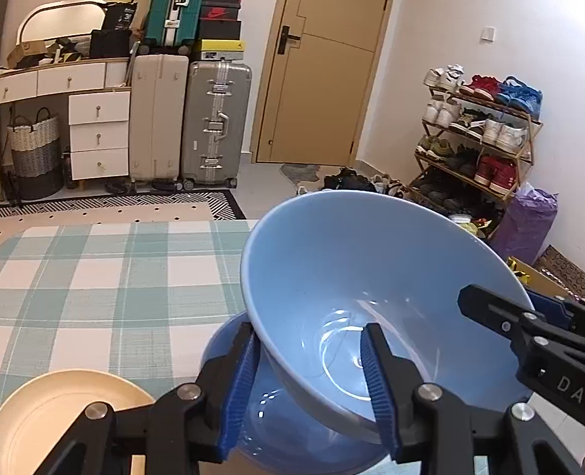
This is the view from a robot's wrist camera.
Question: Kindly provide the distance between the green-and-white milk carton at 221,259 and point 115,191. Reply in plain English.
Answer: I can't tell, because I don't see any green-and-white milk carton.

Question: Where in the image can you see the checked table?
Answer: 86,286

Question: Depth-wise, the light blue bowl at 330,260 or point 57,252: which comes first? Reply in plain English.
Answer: Of point 57,252 and the light blue bowl at 330,260, the one nearer the lens is the light blue bowl at 330,260.

